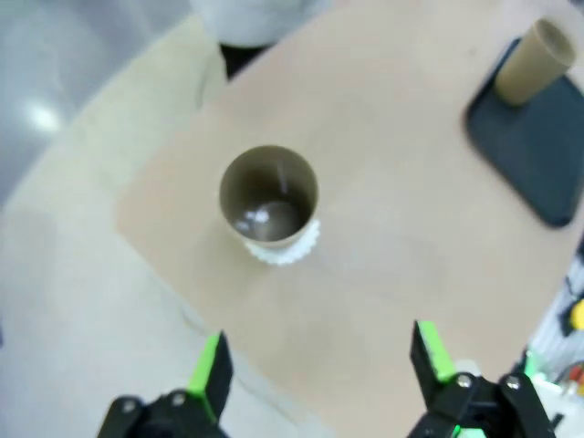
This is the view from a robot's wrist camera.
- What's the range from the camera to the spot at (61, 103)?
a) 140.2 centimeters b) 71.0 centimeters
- a
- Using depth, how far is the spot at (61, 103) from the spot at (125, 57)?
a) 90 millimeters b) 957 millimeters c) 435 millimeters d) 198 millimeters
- c
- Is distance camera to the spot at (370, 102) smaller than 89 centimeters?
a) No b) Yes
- b
